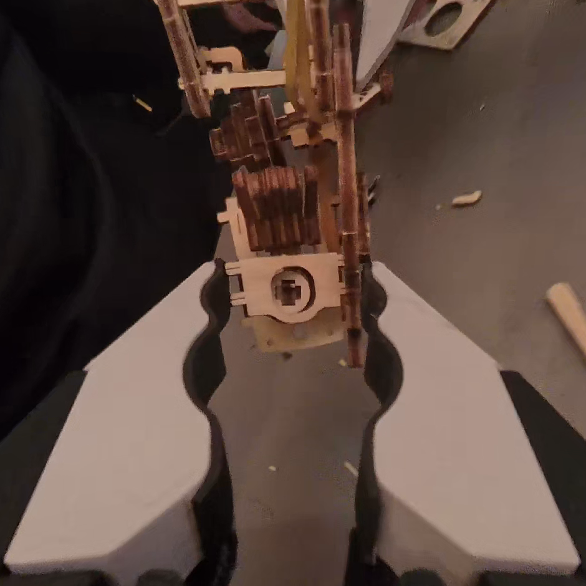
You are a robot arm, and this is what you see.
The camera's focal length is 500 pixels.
Prompt: Going by depth from the camera, is pixel (427, 346) the nearer one relative to pixel (5, 360)? Yes or no?
Response: Yes.

Prompt: Judge whether pixel (87, 374) lies more than 7 cm away from the camera. Yes or no?
Response: Yes.

Prompt: Pixel (217, 504) is less than 20 cm from camera, true? Yes or no?
Response: Yes.

Prompt: In this picture, how far from the camera is pixel (196, 391)?
Response: 9.5 cm.

Prompt: does pixel (340, 531) sit closer to the lens than pixel (488, 464) does
Yes or no?
Response: No.

